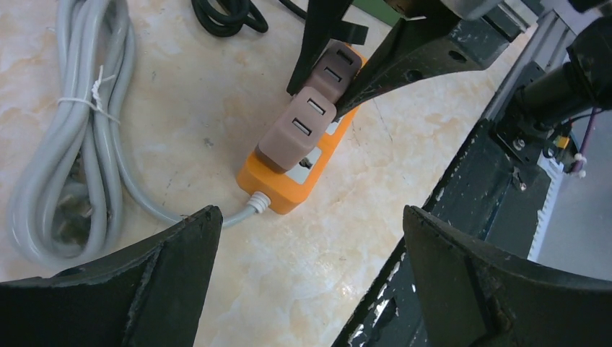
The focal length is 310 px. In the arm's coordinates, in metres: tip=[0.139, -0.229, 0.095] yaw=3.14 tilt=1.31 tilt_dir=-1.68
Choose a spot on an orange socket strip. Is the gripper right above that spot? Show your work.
Orange socket strip: at (287, 193)
Going straight down, the gripper lands at: (267, 246)
Offset right in the image ≈ 0.004 m
Offset up in the image ≈ 0.030 m
Image right, in the arm's axes = (cos(yaw), sin(yaw)) = (cos(3.14), sin(3.14)) = (-1.000, 0.002)
Image up, in the arm's axes = (-sin(yaw), cos(yaw)) = (-0.002, -1.000)
Move = offset right × image right + offset up × image up = 0.004 × (-1.000, 0.002) + 0.030 × (-0.002, -1.000) = (-0.004, -0.030) m
Target = tip + move = (0.139, -0.229) + (-0.004, -0.030) = (0.135, -0.259) m
Distance to move = √((-0.004)² + (-0.030)²) = 0.030 m
Lined up (within 0.02 m)? 0.030 ≥ 0.02, so no
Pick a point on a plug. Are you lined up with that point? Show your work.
Plug: at (287, 142)
Going straight down, the gripper lands at: (267, 246)
Offset right in the image ≈ -0.008 m (measured parallel to the ground, though from here the point appears right of the landing spot)
Offset up in the image ≈ 0.046 m
Image right, in the arm's axes = (cos(yaw), sin(yaw)) = (cos(3.14), sin(3.14)) = (-1.000, 0.002)
Image up, in the arm's axes = (-sin(yaw), cos(yaw)) = (-0.002, -1.000)
Move = offset right × image right + offset up × image up = -0.008 × (-1.000, 0.002) + 0.046 × (-0.002, -1.000) = (0.008, -0.046) m
Target = tip + move = (0.139, -0.229) + (0.008, -0.046) = (0.147, -0.275) m
Distance to move = √(0.008² + (-0.046)²) = 0.047 m
Lined up (within 0.02 m)? 0.047 ≥ 0.02, so no
